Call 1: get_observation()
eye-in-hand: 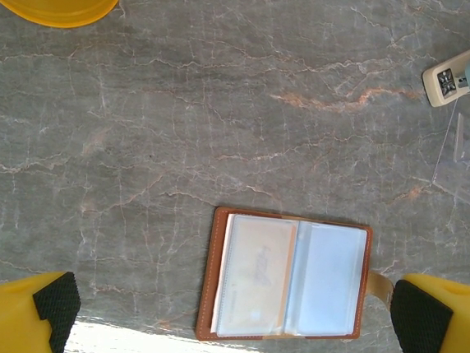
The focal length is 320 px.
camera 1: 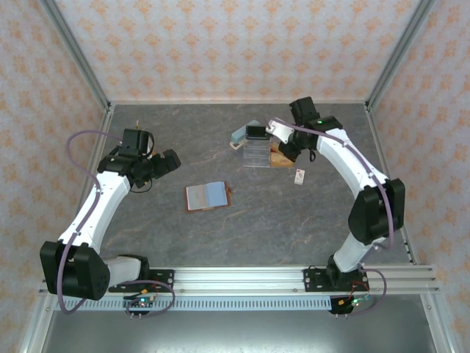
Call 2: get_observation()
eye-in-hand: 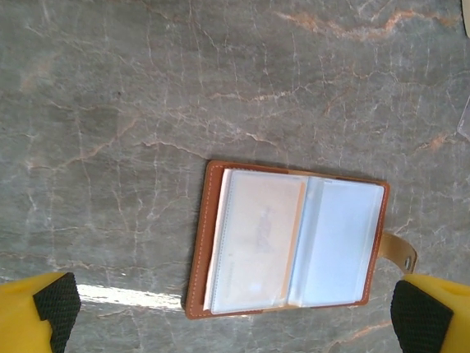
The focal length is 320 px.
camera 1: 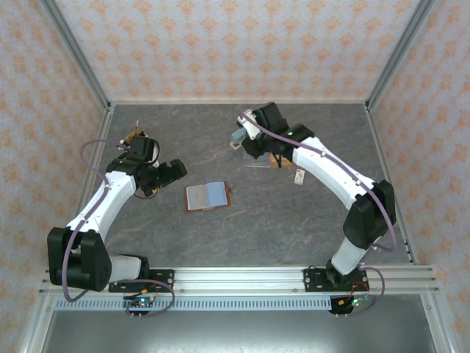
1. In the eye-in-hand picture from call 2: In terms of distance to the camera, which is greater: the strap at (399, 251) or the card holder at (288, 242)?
strap
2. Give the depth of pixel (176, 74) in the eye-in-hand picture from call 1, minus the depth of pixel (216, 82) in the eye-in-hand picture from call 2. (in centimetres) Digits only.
4.7
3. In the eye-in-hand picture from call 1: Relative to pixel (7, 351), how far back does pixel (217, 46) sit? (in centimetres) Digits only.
18.6
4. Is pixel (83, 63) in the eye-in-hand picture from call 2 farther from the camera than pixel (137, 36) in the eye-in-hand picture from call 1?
no
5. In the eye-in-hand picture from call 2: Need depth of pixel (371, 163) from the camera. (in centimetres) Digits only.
25.8
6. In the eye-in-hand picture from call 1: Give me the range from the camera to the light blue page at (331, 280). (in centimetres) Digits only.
28.7
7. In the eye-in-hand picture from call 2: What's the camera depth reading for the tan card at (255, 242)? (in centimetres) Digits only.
21.5
